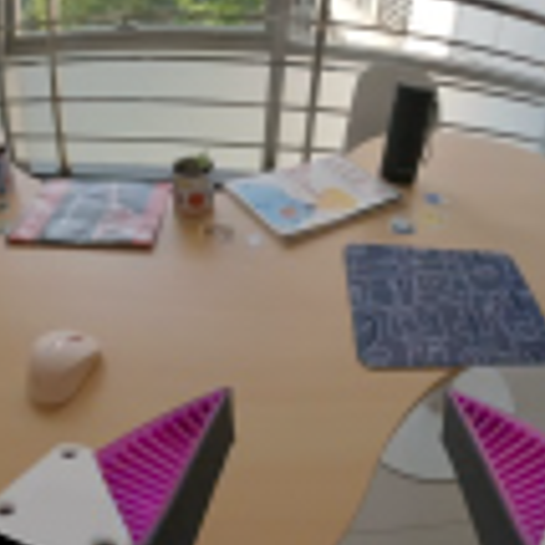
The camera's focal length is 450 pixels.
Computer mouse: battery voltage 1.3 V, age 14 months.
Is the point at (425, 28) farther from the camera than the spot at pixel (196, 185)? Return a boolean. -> true
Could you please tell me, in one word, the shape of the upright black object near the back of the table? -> Cylindrical
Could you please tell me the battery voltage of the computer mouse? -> The battery voltage of the computer mouse is 1.3 V.
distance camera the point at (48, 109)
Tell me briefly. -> About 203.5 cm.
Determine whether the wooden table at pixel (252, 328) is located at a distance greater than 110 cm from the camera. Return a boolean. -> false
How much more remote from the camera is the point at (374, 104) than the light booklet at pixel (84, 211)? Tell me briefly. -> Depth difference is 76.3 cm.
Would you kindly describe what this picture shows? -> A gripper with pink ridged fingers reaches towards a light wooden table by a railing, with a mouse, a patterned mat, a small potted plant, a black upright object and some flat printed items on it.
